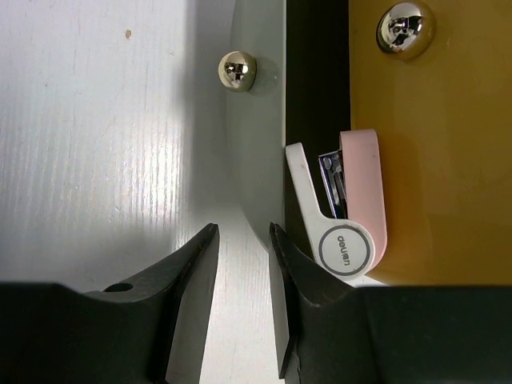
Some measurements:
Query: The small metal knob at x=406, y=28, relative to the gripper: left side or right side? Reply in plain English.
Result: The small metal knob at x=406, y=28? right.
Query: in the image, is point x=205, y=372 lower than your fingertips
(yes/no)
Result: Yes.
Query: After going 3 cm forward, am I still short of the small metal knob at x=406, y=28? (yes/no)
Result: Yes.
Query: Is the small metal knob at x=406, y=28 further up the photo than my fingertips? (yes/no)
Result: Yes.
